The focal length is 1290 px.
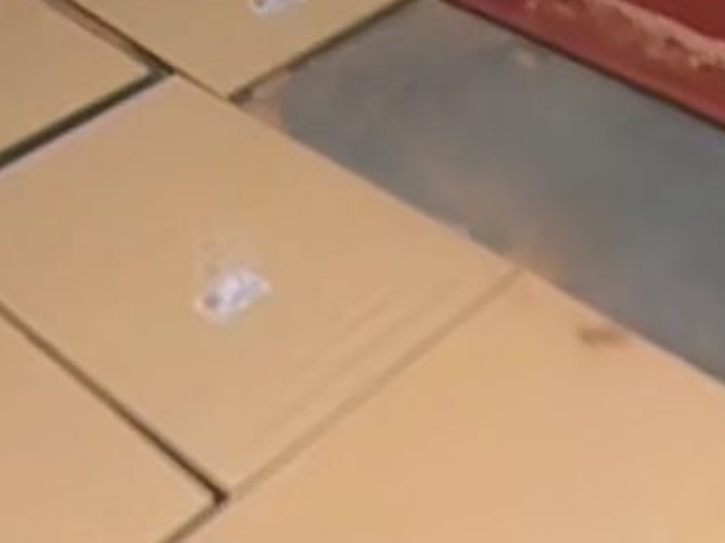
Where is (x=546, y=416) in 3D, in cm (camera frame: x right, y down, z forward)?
(13.8, 10.9, 96.9)

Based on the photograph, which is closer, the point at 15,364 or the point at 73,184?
the point at 15,364

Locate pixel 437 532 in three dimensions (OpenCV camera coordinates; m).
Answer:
(0.053, 0.185, 0.914)

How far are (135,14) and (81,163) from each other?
0.874 feet

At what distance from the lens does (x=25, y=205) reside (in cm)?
117.8

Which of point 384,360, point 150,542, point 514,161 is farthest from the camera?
point 514,161

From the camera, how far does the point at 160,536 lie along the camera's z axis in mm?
891

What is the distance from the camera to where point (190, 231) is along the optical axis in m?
1.143

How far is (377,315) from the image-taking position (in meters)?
1.050

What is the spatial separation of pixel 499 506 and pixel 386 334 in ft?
0.590

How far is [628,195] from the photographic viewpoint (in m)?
1.111

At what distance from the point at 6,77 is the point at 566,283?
2.087ft

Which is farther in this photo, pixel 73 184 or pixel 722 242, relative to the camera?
pixel 73 184

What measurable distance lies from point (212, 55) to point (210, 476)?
55.4 centimetres

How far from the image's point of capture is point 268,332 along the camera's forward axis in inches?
41.14

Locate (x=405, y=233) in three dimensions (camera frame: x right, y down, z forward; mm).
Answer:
(37, -33, 1111)

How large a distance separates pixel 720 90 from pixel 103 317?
2.012ft

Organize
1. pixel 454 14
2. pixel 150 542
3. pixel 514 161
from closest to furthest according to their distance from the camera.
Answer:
pixel 150 542 → pixel 514 161 → pixel 454 14

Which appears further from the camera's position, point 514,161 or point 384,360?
point 514,161

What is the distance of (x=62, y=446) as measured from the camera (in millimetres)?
956

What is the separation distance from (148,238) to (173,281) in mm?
64

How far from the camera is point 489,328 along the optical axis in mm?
1027

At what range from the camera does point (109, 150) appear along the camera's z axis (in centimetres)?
123.7
